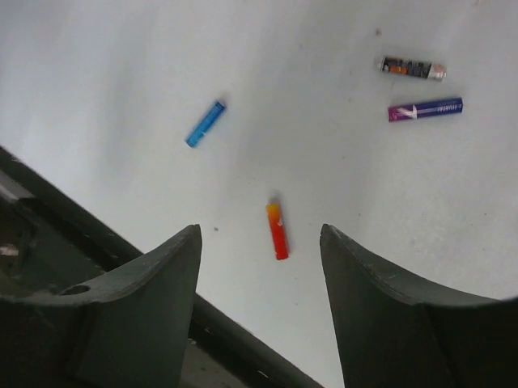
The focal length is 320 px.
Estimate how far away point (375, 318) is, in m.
0.08
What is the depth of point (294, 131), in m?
0.24
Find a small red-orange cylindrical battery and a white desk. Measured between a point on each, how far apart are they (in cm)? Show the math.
Small red-orange cylindrical battery: at (278, 230), depth ≈ 24.5 cm
White desk: at (121, 65), depth ≈ 28.8 cm
Gap across the image ≈ 20.3 cm
Depth gap = 28.8 - 24.5 = 4.3 cm
Total distance = √(gap across the image² + depth gap²) = √(20.3² + 4.3²) = 20.8 cm
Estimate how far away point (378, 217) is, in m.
0.23
